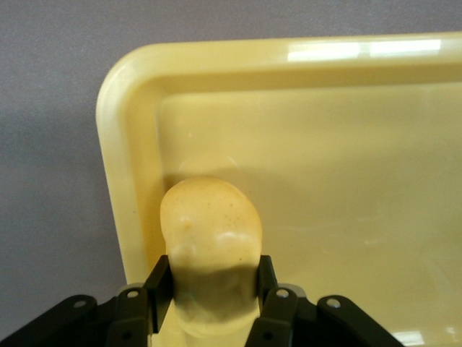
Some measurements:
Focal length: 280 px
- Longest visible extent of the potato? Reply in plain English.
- 8.2 centimetres, roughly.
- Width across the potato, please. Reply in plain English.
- Around 4.7 centimetres, I'd say.
